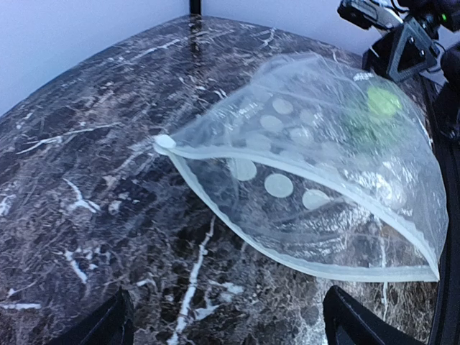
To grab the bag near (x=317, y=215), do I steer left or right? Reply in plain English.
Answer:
Right, judging by the image.
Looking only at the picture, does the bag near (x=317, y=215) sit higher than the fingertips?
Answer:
Yes.
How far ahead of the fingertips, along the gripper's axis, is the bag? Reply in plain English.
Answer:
Looks like 12.5 centimetres.
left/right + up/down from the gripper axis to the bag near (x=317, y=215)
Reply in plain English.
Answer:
It's 8.6 centimetres right and 4.1 centimetres down.
